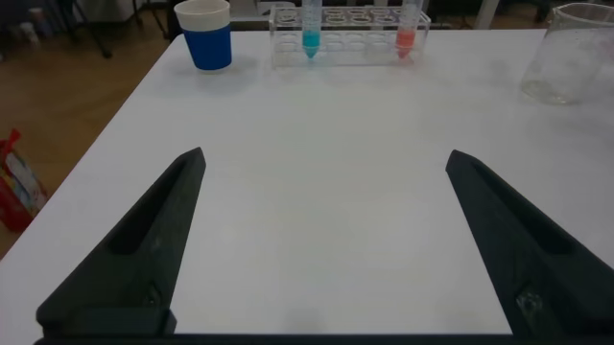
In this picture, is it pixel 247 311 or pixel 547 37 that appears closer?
pixel 247 311

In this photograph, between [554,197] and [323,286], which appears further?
[554,197]

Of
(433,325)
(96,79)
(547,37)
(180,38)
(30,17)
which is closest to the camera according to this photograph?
(433,325)

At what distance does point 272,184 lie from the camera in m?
0.309

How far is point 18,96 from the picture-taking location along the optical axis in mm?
1865

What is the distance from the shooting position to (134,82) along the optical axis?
1.977 metres

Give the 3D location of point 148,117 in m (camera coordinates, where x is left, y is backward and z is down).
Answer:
(0.196, -0.393, -0.069)

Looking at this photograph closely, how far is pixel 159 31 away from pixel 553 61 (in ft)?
9.598

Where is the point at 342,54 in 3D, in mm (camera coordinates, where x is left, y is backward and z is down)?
(-69, -519, -197)

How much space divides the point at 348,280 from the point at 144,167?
0.238 meters

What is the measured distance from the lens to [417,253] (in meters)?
0.253

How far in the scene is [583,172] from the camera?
321mm

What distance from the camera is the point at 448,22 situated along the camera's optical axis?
9.099 ft

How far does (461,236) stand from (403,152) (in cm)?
11.3

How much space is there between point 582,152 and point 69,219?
53.4 centimetres

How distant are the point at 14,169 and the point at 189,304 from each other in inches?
47.49

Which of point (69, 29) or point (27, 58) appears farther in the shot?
point (69, 29)

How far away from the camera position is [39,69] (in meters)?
2.121

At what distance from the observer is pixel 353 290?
231 mm

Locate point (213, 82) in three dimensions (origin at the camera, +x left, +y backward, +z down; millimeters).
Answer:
(131, -456, -131)

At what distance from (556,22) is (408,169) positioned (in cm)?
27.1

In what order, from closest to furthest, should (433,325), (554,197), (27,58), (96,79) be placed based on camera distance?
(433,325), (554,197), (96,79), (27,58)

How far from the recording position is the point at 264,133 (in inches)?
14.52
